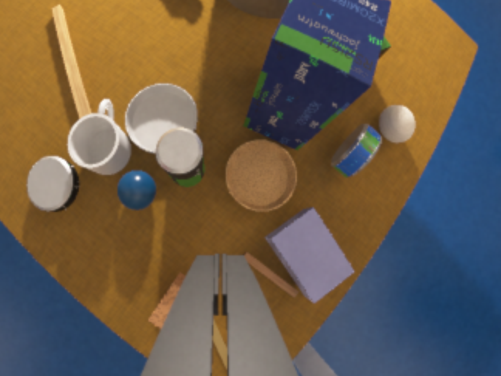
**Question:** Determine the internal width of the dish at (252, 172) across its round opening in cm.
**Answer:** ~10 centimetres

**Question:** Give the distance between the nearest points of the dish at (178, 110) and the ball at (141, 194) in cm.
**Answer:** ~3 centimetres

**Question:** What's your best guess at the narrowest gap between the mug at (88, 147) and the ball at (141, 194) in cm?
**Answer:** ~2 centimetres

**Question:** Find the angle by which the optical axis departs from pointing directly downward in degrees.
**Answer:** ~10°

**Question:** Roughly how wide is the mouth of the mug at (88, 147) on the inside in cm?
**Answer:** ~7 centimetres

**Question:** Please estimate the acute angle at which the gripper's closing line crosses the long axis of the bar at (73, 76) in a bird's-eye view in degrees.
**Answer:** ~67°

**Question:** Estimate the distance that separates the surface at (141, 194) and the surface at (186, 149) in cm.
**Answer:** ~11 centimetres

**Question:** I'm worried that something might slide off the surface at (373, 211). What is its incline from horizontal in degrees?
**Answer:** ~0°

